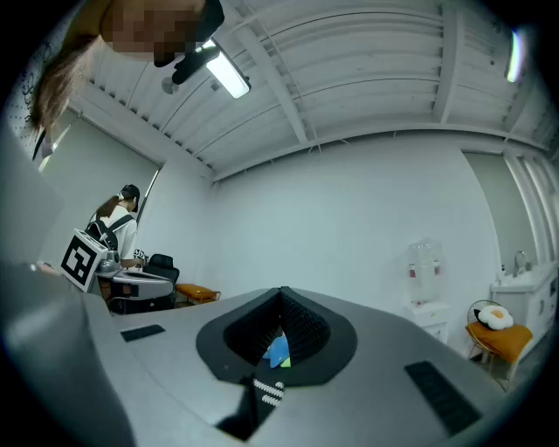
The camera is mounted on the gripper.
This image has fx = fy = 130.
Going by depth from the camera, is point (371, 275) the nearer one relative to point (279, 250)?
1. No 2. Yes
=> 2
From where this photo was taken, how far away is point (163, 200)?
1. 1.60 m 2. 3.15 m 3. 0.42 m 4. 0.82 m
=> 1
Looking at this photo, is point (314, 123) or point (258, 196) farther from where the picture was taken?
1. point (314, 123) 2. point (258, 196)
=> 2
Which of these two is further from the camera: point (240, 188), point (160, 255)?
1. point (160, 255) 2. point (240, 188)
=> 2
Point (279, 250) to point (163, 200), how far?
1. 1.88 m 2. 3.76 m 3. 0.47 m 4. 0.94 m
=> 1
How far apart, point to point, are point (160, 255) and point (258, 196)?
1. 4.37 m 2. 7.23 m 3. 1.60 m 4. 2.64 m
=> 3
